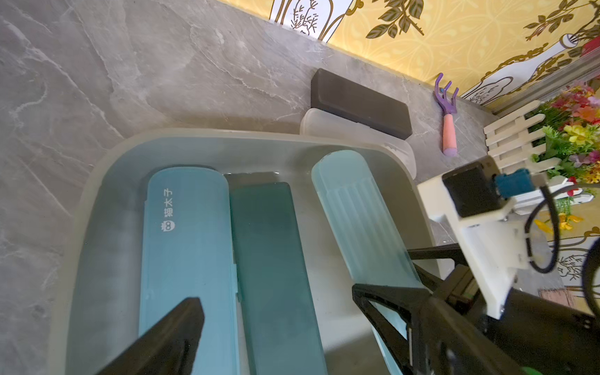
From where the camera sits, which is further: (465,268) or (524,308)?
(465,268)

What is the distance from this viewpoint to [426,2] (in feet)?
1.337

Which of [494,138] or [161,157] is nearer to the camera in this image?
[161,157]

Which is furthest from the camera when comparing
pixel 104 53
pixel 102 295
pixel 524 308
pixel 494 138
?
pixel 494 138

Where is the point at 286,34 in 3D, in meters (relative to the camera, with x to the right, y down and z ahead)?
(-0.022, -0.252, 0.403)

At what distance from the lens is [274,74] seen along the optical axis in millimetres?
364

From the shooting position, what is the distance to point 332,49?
44.3 cm

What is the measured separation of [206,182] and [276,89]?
0.186 m

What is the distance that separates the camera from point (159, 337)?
7.7 cm

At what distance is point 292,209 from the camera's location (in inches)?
10.64

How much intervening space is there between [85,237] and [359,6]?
1.601 feet

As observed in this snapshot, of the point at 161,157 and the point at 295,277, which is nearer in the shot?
the point at 161,157

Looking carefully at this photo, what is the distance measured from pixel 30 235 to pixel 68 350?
11.1 centimetres

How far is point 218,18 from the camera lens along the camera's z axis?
13.82 inches

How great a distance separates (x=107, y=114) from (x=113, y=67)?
0.059 m

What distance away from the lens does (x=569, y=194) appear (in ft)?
1.418

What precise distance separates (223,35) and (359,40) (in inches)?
10.93

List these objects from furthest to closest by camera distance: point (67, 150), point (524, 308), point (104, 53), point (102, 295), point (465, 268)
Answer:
point (104, 53) > point (67, 150) > point (102, 295) > point (465, 268) > point (524, 308)

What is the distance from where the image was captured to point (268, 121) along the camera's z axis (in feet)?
1.088

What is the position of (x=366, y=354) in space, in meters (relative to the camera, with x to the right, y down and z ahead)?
(0.079, 0.185, 0.280)

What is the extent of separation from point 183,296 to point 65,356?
73mm

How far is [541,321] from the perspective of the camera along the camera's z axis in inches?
5.40

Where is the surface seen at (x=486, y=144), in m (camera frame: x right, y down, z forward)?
(0.480, -0.103, 0.578)
